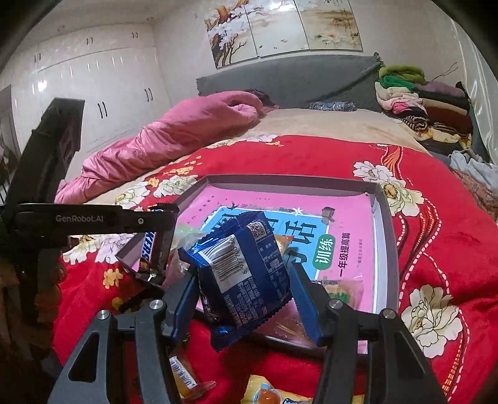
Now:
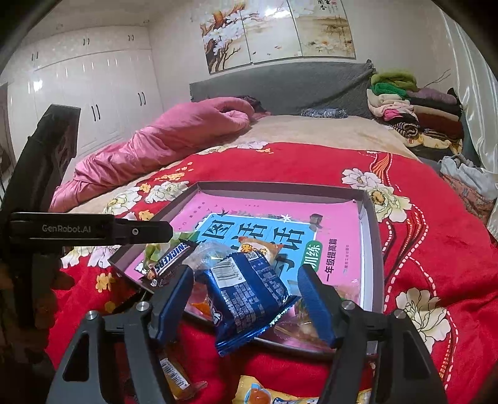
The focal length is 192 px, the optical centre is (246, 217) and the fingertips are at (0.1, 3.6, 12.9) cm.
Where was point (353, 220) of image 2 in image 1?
[365, 214]
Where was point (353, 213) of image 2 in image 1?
[365, 207]
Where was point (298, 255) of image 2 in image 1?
[311, 249]
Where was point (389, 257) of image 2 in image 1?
[403, 252]
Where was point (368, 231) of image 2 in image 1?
[381, 224]
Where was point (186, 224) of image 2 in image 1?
[195, 218]
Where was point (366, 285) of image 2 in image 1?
[379, 281]
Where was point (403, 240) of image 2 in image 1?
[416, 234]
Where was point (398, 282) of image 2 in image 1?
[412, 278]
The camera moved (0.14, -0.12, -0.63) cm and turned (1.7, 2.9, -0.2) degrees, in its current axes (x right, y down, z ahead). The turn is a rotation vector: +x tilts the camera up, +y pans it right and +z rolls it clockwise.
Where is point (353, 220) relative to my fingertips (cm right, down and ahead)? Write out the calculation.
Same point in image 1: (365, 214)
Lens distortion: too large to triangulate
Estimated depth ≈ 22.1 cm
Right of the camera ≈ 13.8 cm
Down from the camera ≈ 0.4 cm
From the fingertips = (right, down, depth) − fingertips = (13.8, 0.4, 22.1) − (0.1, 3.6, 12.9) = (13.7, -3.2, 9.2) cm
Between the fingers? no
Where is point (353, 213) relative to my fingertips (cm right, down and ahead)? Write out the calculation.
Same point in image 1: (365, 207)
Lens distortion: too large to triangulate
Estimated depth ≈ 23.0 cm
Right of the camera ≈ 14.3 cm
Down from the camera ≈ -0.5 cm
From the fingertips = (right, down, depth) − fingertips = (14.3, -0.5, 23.0) − (0.1, 3.6, 12.9) = (14.2, -4.1, 10.1) cm
Between the fingers? no
